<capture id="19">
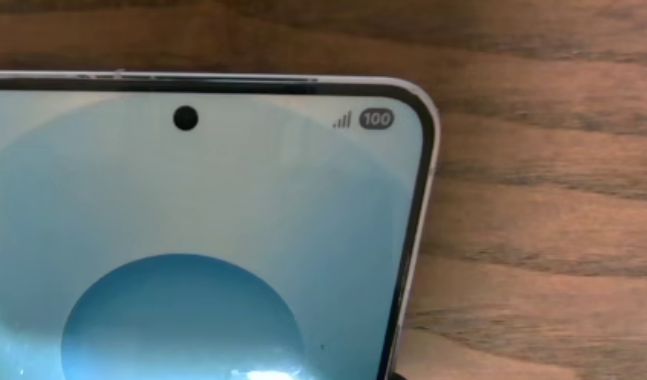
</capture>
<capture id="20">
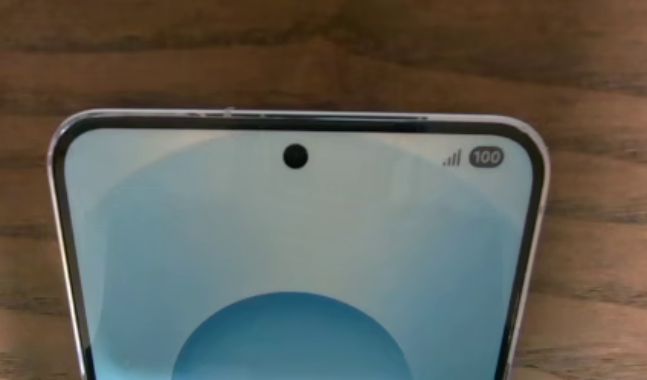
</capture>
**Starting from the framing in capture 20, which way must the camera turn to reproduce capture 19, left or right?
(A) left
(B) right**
B

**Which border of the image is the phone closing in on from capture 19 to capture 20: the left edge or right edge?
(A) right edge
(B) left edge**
A

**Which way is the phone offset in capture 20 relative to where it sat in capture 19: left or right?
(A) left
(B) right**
B

